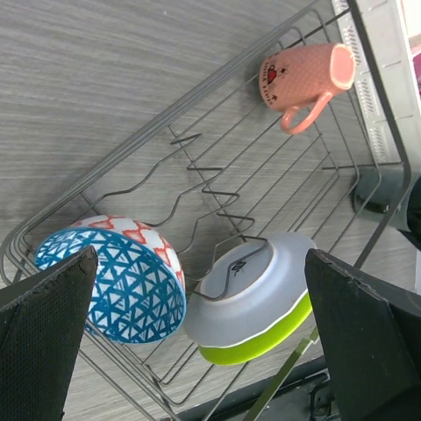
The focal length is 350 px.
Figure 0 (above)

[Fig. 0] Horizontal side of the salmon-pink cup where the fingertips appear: left
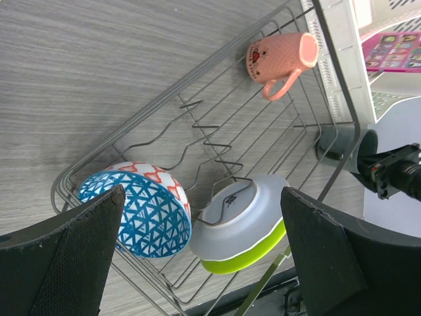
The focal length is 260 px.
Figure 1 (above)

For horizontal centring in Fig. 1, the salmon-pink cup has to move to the left.
